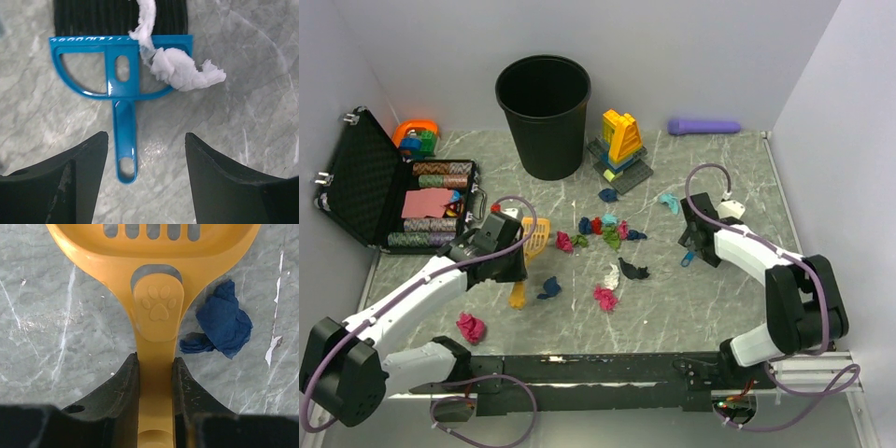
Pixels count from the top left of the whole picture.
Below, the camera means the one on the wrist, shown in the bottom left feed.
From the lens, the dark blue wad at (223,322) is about 20.2 cm away.
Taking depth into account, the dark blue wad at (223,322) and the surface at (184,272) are 9.5 cm apart.
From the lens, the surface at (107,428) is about 5.6 cm away.
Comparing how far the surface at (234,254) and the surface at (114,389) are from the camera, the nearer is the surface at (114,389).
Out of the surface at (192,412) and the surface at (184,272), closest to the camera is the surface at (192,412).
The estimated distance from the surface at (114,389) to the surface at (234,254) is 7.9 cm.
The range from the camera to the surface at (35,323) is 20.6 cm.
